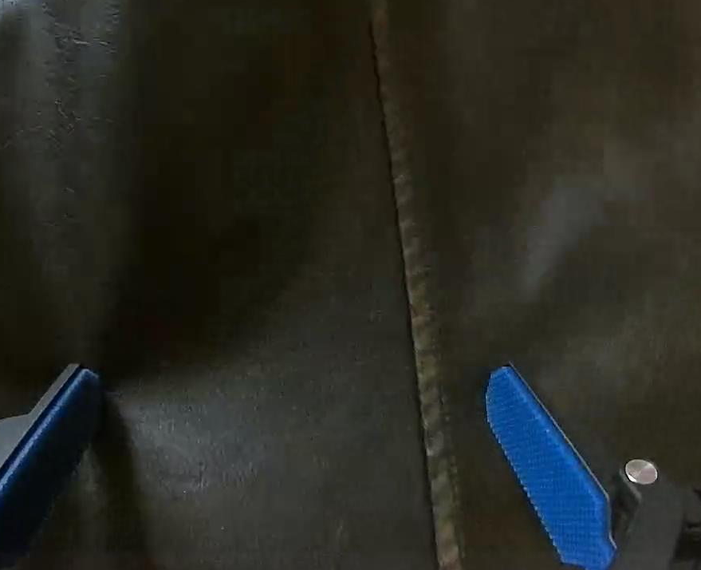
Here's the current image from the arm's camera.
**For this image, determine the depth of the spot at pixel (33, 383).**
11.2 centimeters.

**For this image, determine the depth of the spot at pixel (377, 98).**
14.3 centimeters.

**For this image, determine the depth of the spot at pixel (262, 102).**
13.1 centimeters.

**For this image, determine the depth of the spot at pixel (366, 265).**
13.6 centimeters.

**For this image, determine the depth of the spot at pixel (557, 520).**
8.3 centimeters.

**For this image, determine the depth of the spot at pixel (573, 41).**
16.3 centimeters.

